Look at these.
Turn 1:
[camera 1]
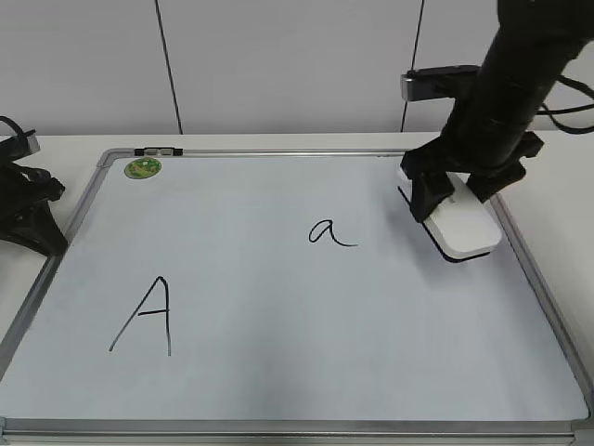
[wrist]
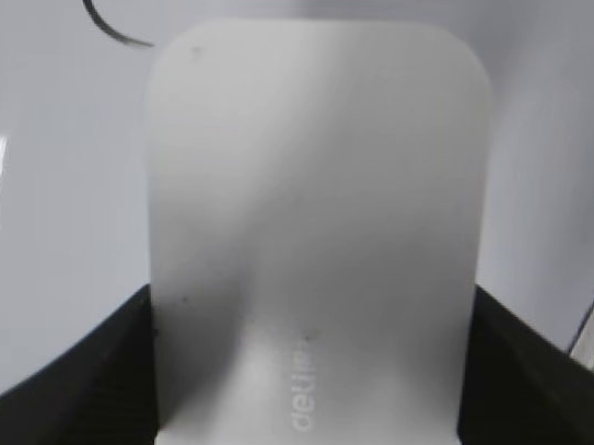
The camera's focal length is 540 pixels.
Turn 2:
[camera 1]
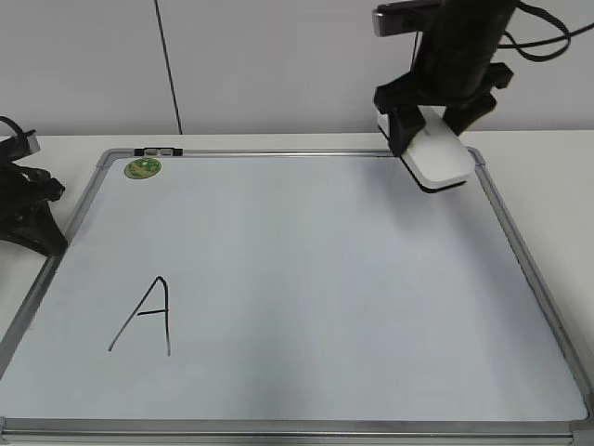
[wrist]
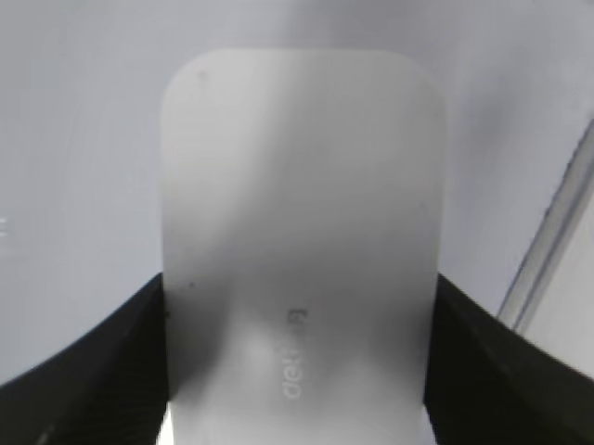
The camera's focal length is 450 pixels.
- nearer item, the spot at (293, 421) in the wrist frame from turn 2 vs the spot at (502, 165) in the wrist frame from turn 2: spot at (293, 421) in the wrist frame from turn 2
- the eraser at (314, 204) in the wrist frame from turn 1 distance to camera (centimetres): 9
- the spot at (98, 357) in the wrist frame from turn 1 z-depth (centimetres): 9
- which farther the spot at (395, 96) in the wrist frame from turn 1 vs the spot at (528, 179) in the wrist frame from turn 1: spot at (528, 179) in the wrist frame from turn 1
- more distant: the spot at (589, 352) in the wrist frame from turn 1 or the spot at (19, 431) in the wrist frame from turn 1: spot at (589, 352) in the wrist frame from turn 1
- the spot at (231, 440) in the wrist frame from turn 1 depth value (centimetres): 11
